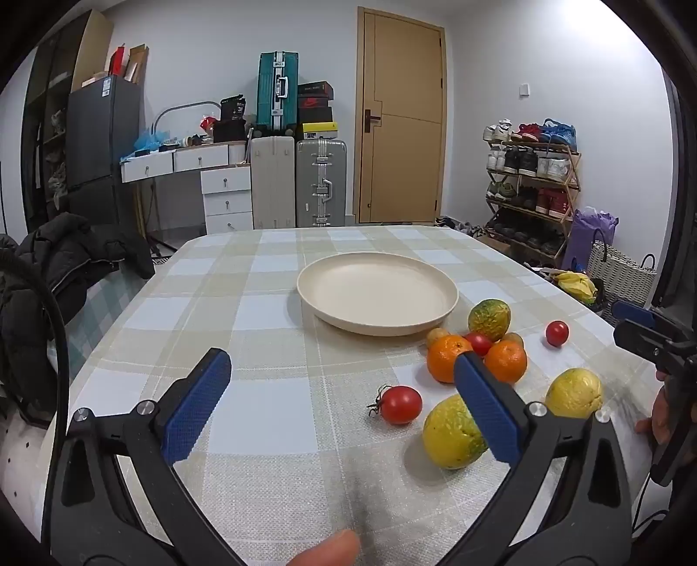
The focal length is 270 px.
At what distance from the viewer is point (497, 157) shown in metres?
1.65

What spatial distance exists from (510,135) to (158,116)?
2.87m

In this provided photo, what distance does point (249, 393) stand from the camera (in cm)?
21.7

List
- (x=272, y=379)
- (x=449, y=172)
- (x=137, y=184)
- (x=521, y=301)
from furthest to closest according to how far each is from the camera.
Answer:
(x=449, y=172)
(x=137, y=184)
(x=521, y=301)
(x=272, y=379)

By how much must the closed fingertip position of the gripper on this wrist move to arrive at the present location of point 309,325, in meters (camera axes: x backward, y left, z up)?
(-0.194, 0.040, -0.030)

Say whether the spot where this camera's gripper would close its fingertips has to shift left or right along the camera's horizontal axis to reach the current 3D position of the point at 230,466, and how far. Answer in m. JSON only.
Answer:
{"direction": "left", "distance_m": 0.082}

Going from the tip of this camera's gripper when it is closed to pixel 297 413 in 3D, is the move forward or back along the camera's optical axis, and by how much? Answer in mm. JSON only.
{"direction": "forward", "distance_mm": 72}

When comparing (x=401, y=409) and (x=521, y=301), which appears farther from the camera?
(x=521, y=301)

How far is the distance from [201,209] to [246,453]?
243.2 centimetres

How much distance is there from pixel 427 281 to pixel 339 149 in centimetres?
170.3

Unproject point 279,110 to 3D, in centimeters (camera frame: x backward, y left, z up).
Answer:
(-172.6, 47.9, 123.7)

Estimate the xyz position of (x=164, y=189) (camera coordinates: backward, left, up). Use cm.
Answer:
(-196.2, 161.9, 76.0)

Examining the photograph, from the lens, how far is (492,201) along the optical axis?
1.83m

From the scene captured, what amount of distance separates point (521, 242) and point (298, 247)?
5.755ft

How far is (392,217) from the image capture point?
282.2 centimetres

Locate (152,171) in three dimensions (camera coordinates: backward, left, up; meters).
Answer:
(-1.458, 1.353, 0.723)

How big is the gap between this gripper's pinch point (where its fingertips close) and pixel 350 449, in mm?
108

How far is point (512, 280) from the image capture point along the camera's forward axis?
18.18 inches

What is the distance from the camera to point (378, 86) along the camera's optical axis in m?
2.15

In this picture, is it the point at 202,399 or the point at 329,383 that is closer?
the point at 202,399

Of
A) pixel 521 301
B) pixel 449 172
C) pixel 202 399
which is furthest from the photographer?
pixel 449 172

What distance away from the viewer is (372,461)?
0.528 ft

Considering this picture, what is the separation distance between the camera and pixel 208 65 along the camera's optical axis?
1.54m

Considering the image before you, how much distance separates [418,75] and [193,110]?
2.22m

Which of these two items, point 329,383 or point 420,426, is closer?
point 420,426

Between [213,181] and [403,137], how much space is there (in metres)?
1.87

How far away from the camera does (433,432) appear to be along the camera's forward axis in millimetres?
147
